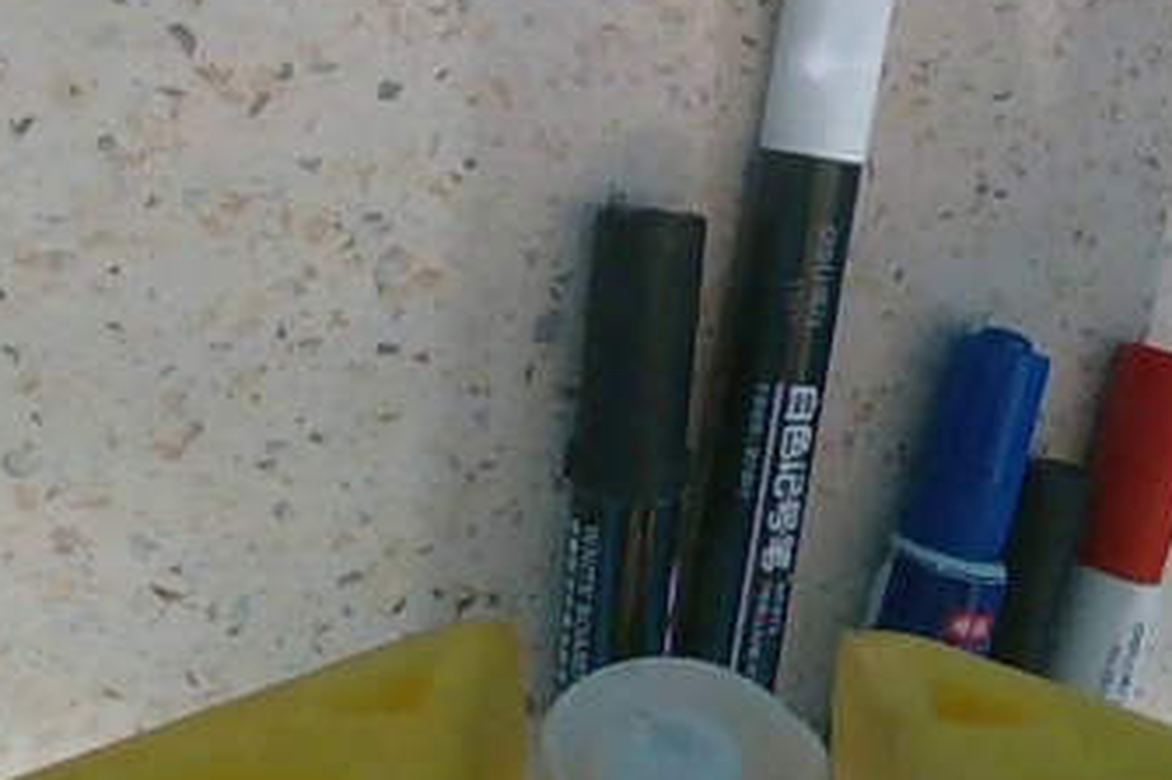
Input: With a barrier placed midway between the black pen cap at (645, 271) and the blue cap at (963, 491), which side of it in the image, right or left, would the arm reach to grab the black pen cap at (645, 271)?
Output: left
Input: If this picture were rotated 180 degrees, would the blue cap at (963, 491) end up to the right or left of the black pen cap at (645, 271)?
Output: left
